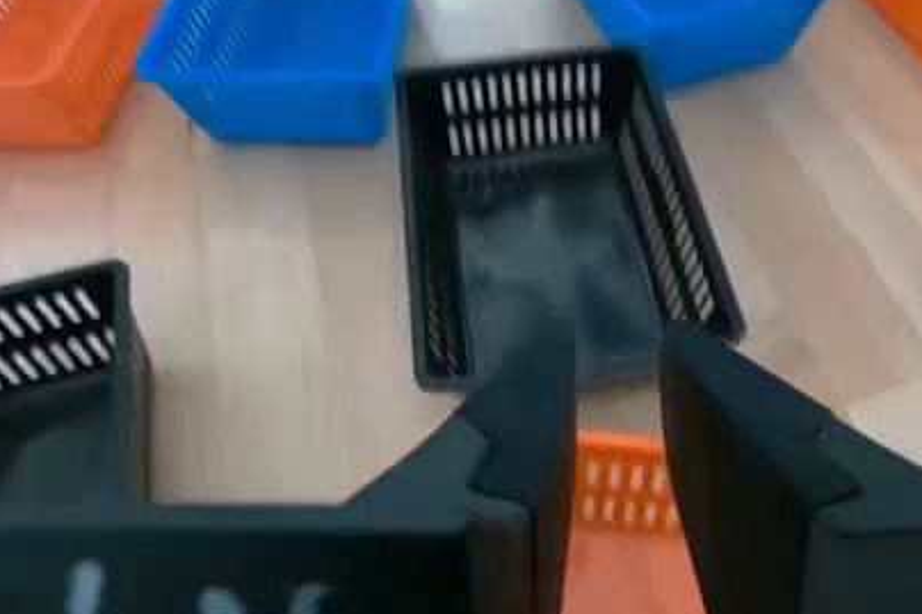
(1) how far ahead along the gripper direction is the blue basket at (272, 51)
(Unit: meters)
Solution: 0.334m more.
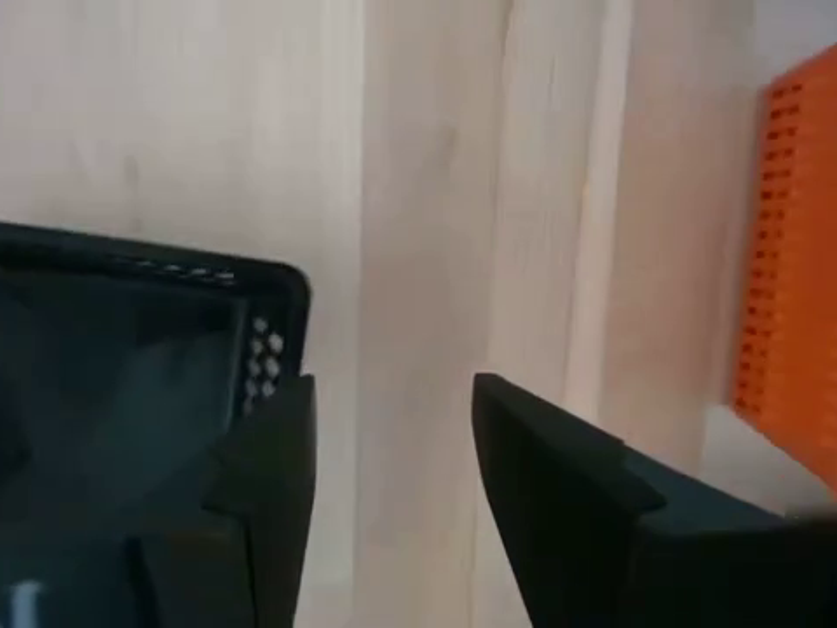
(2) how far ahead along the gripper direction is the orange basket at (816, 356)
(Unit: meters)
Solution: 0.071m more.
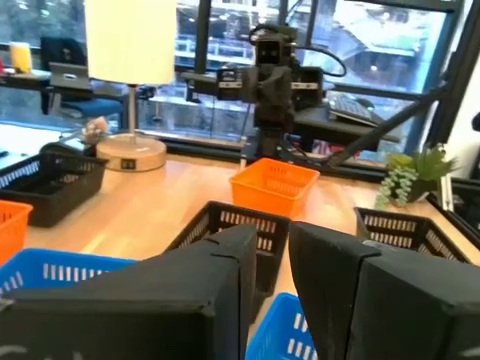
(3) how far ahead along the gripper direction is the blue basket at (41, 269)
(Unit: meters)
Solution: 0.163m more.
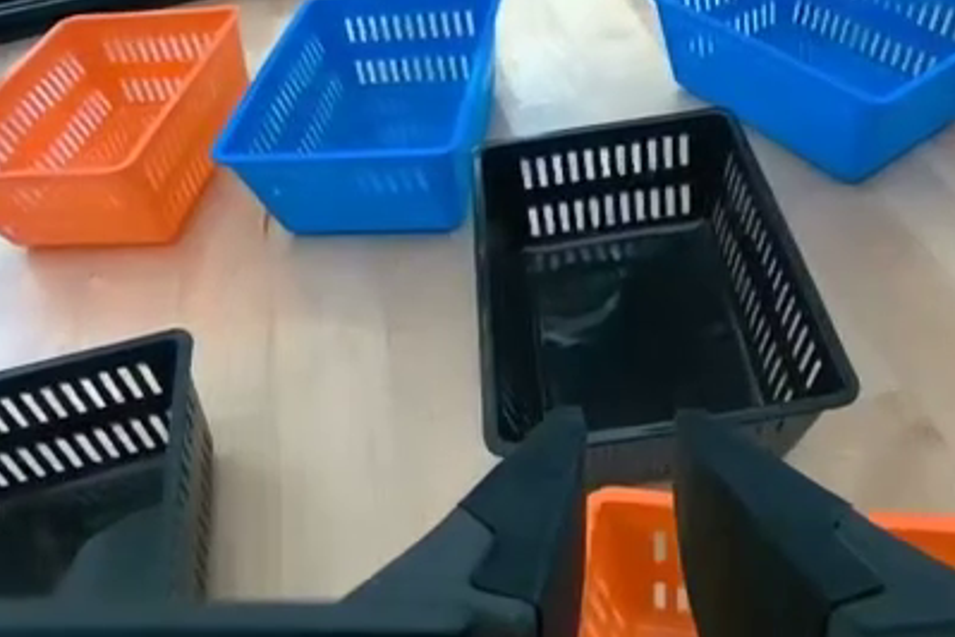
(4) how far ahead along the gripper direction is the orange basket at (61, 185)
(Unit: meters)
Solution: 0.257m more.
